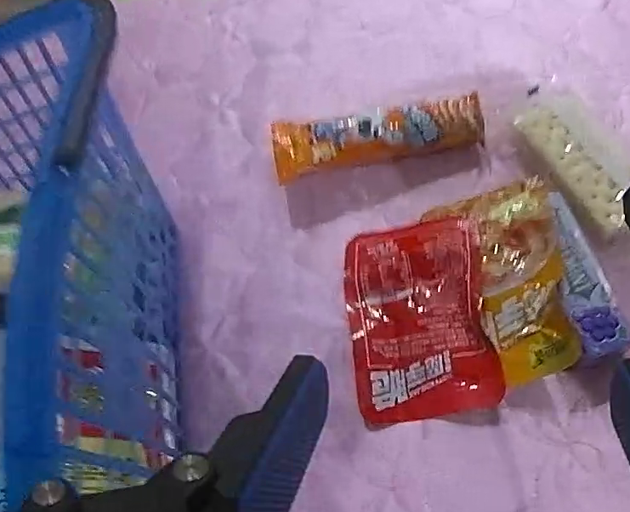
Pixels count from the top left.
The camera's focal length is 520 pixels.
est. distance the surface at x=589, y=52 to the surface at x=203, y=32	0.26 metres.
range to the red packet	0.21 metres.
